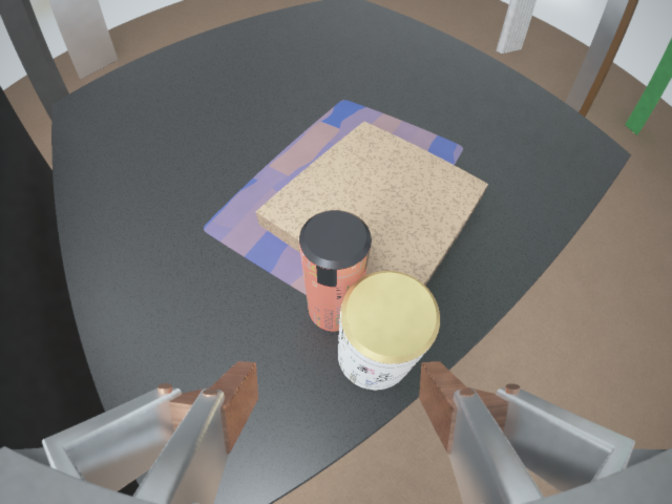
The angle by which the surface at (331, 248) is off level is 0 degrees.
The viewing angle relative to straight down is 33 degrees.
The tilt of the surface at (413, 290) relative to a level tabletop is 0 degrees.
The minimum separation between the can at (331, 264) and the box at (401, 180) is 0.5 centimeters.
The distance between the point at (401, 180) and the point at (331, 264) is 23.2 centimeters.
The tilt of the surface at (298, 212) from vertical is 90 degrees.
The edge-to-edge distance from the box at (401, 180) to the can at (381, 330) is 0.9 centimeters.
